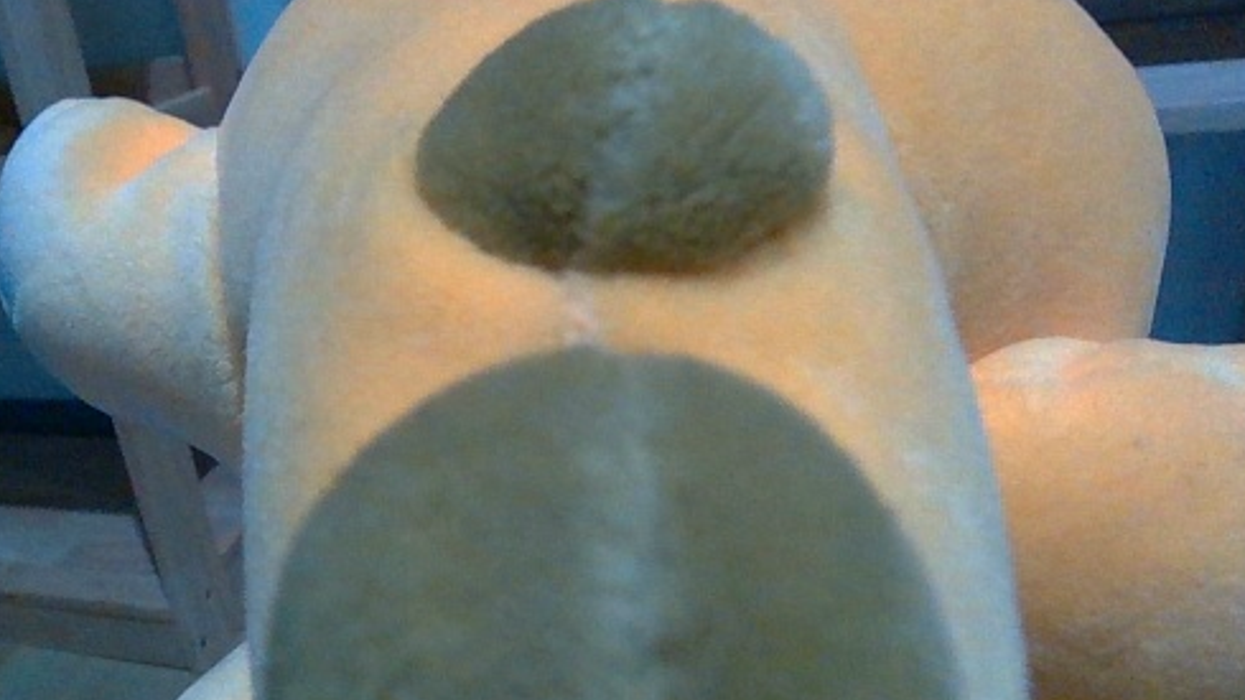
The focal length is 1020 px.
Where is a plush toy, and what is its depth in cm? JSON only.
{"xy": [609, 273], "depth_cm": 6.4}
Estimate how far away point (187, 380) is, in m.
0.12
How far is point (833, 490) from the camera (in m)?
0.06
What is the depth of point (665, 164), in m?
0.06
